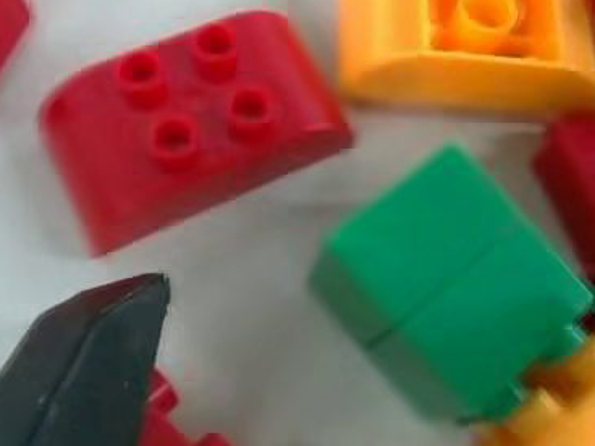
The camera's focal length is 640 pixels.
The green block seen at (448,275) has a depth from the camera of 10 centimeters.
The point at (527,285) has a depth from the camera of 10 centimeters.
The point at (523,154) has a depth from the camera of 14 centimeters.
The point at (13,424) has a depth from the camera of 6 centimeters.
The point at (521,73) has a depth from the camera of 12 centimeters.
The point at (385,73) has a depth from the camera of 12 centimeters.
